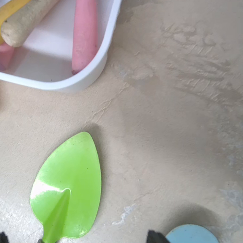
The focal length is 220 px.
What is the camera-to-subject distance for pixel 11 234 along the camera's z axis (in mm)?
225

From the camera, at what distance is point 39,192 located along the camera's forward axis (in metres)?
0.223

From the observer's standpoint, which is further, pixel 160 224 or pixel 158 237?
pixel 160 224

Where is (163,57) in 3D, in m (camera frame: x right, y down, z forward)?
(0.041, -0.063, 0.244)

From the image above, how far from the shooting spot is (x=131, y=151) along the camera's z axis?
9.22 inches

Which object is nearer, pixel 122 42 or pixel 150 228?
pixel 150 228

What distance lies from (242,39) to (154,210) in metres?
0.179

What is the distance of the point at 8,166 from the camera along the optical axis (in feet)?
0.764

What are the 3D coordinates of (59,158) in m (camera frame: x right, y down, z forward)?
(-0.066, 0.037, 0.223)

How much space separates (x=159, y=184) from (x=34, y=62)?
0.608 feet

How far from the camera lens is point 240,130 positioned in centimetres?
23.6

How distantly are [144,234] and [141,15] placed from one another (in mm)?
211

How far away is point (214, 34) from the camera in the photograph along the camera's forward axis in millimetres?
247

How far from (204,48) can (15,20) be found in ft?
0.616

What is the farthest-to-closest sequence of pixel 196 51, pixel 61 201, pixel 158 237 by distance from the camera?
pixel 196 51
pixel 61 201
pixel 158 237

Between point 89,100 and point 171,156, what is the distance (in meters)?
0.099

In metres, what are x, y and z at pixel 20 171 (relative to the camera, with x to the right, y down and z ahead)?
(-0.115, 0.054, 0.232)

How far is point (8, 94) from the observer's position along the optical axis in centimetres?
24.2

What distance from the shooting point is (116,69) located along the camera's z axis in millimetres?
243

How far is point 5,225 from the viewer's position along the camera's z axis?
22.6cm

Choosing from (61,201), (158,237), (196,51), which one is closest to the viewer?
(158,237)
